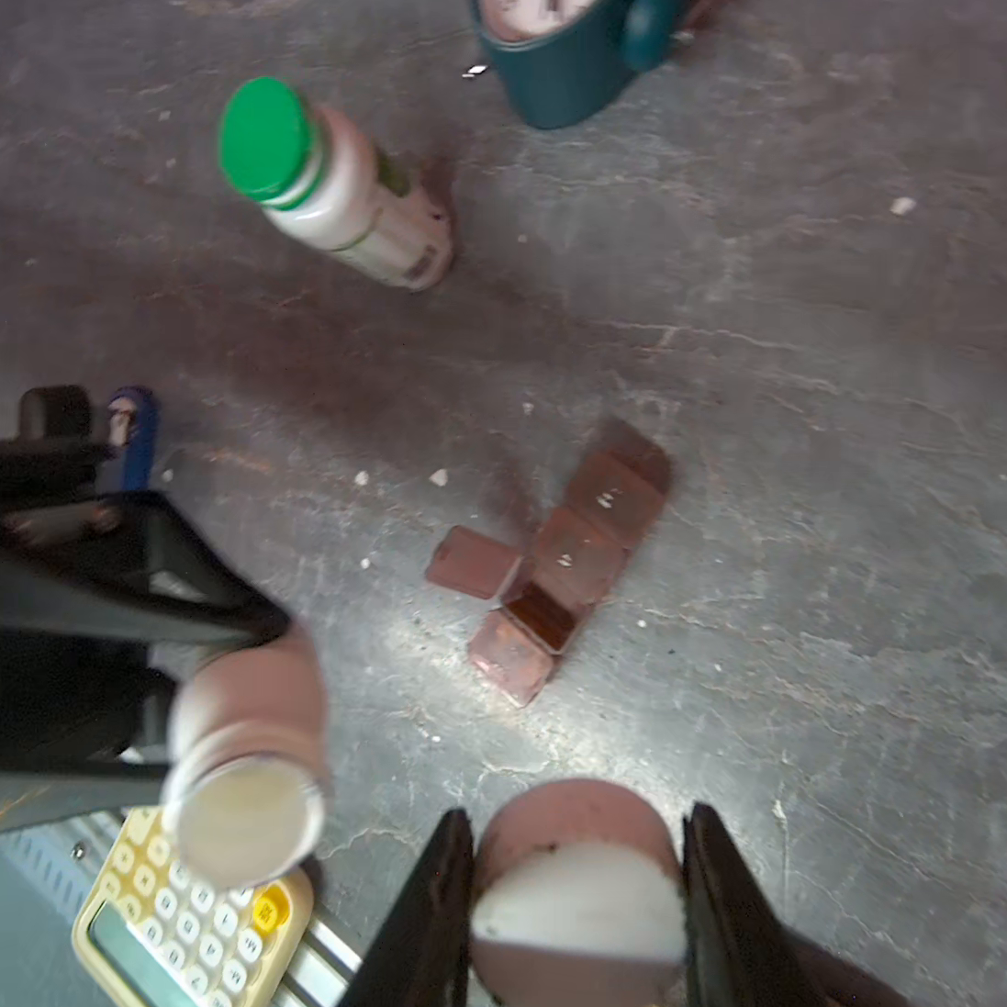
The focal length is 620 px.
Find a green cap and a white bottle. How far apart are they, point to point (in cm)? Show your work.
Green cap: at (267, 131), depth ≈ 22.7 cm
White bottle: at (334, 193), depth ≈ 24.3 cm
Gap across the image ≈ 2.3 cm
Depth gap = 24.3 - 22.7 = 1.6 cm
Total distance = √(gap across the image² + depth gap²) = √(2.3² + 1.6²) = 2.8 cm
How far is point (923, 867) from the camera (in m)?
0.25
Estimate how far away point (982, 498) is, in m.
0.25
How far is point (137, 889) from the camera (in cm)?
35.3
